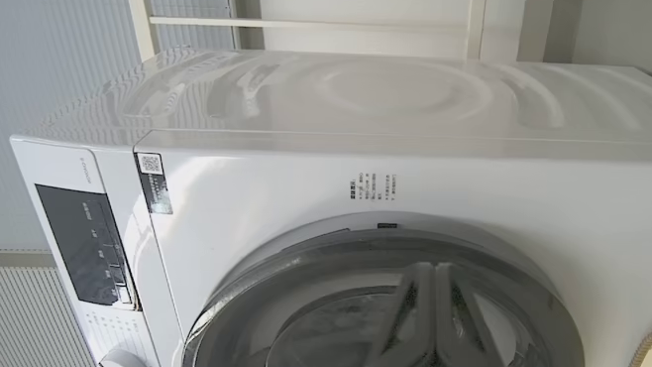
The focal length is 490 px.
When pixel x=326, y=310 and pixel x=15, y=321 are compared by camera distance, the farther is pixel x=15, y=321.
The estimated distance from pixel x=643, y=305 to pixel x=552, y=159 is 229 mm.
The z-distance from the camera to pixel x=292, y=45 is 1219 mm.
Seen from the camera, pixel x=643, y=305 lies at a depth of 495 mm.
